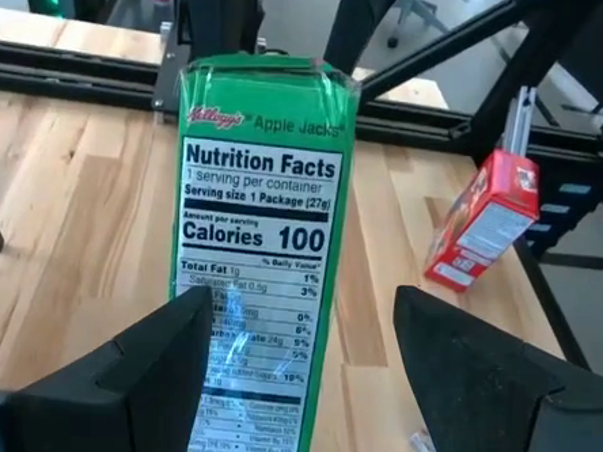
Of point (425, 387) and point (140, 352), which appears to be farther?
point (425, 387)

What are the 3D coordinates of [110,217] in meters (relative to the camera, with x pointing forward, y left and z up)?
(0.408, 0.183, 0.008)

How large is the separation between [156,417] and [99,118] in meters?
0.502

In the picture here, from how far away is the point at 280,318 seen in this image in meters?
0.104

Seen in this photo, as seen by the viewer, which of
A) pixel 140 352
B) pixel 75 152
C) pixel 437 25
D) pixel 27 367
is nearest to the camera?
pixel 140 352

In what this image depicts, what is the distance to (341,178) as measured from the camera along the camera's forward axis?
0.101 meters

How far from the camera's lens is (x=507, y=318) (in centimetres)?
44.9

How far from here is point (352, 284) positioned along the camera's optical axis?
42.9 cm

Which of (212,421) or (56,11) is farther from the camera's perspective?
(56,11)

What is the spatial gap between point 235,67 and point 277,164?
24 mm

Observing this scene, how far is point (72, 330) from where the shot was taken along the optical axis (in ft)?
1.087

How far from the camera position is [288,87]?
9.6 cm

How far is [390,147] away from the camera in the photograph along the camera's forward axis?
0.592m

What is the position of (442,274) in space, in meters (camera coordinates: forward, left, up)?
(0.447, -0.138, -0.049)

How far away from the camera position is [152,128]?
1.655 feet

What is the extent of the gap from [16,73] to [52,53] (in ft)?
0.170

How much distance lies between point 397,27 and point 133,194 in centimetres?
273.5

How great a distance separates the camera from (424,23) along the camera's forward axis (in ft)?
9.510

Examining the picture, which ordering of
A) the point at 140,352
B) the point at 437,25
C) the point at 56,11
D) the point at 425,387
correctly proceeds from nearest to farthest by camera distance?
the point at 140,352, the point at 425,387, the point at 56,11, the point at 437,25

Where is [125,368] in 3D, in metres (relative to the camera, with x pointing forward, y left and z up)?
(0.062, 0.026, -0.021)

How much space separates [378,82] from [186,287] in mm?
476

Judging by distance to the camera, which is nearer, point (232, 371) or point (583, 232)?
point (232, 371)
